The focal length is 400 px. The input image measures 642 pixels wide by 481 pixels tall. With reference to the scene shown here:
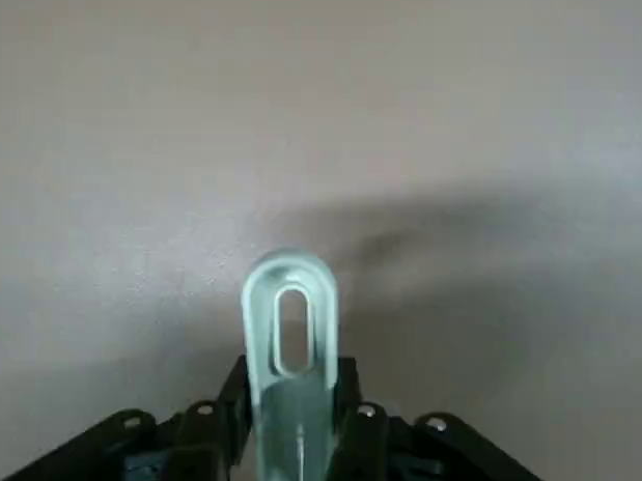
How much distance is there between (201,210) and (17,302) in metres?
0.116

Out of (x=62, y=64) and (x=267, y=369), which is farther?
(x=62, y=64)

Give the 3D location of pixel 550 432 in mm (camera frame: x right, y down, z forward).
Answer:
(128, 107, 221)

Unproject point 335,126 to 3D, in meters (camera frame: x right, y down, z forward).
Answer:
(0.008, -0.063, 0.226)

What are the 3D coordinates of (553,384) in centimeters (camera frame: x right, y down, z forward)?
(12.9, 8.0, 22.1)

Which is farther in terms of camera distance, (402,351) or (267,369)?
(402,351)

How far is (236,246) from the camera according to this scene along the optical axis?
8.82 inches

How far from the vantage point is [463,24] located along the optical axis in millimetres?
227

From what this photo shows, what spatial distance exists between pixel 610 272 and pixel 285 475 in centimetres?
20.3

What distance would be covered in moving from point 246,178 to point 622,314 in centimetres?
22.3

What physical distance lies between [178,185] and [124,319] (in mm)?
81

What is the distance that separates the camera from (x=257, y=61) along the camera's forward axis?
227mm

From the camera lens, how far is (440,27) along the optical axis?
227 mm

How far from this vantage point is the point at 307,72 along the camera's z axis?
22.6cm

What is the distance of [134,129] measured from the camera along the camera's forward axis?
8.89 inches

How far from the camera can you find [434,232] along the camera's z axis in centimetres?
22.4

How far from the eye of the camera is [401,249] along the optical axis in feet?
0.733

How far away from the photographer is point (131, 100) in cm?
22.6

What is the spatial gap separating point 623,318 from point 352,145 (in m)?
0.179

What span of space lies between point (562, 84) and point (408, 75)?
3.41 inches

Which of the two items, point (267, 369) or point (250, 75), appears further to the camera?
point (250, 75)
